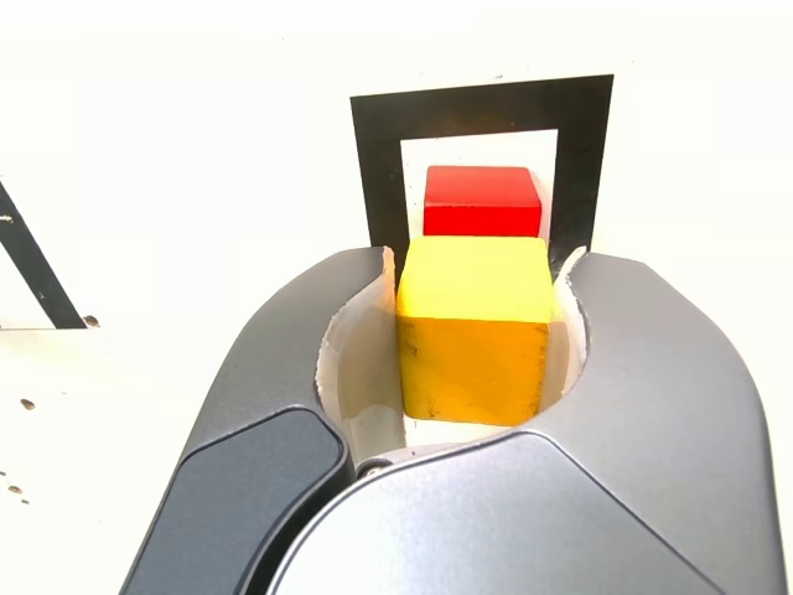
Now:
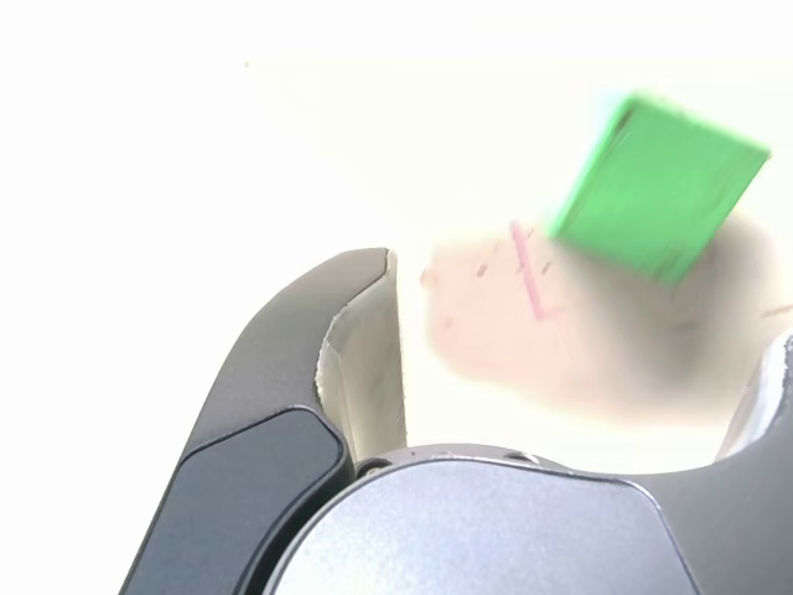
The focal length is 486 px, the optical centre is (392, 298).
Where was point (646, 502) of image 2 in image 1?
on the gripper
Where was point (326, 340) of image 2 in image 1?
moved
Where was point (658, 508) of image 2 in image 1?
on the gripper
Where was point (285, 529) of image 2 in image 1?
on the gripper
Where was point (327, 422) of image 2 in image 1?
on the gripper
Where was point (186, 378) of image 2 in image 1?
out of view
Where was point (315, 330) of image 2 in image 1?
moved
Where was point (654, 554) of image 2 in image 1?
on the gripper
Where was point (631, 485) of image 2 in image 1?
on the gripper
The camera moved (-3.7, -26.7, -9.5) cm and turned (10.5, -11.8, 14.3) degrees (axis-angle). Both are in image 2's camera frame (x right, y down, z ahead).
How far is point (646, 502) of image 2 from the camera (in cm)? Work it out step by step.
Match in image 1: it moves with the camera, so can't triangulate
Depth ≈ 5.4 cm
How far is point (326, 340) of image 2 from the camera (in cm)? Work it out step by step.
Match in image 1: it moved, so can't triangulate
Depth ≈ 8.4 cm
